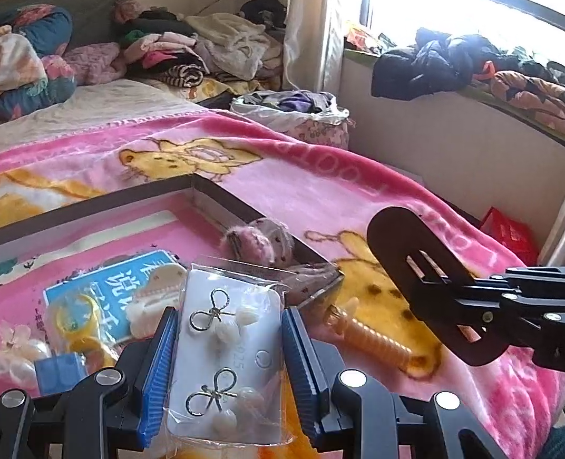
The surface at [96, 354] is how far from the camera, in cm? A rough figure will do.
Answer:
Close to 17 centimeters.
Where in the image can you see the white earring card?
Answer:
[227, 362]
